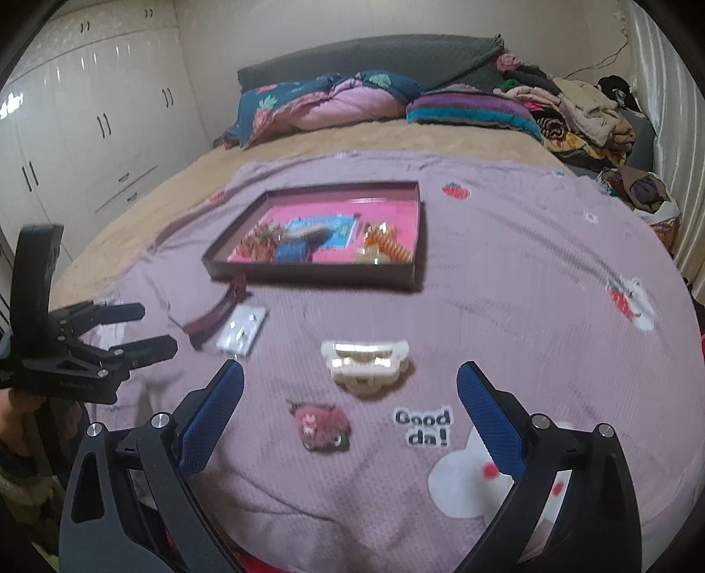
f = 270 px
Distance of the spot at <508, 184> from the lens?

46.2 cm

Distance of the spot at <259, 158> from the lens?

99.4 cm

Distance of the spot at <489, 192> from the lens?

43.9 cm

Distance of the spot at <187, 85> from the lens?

185.4 cm

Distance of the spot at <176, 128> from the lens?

193.9 cm

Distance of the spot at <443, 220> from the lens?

38.8 cm

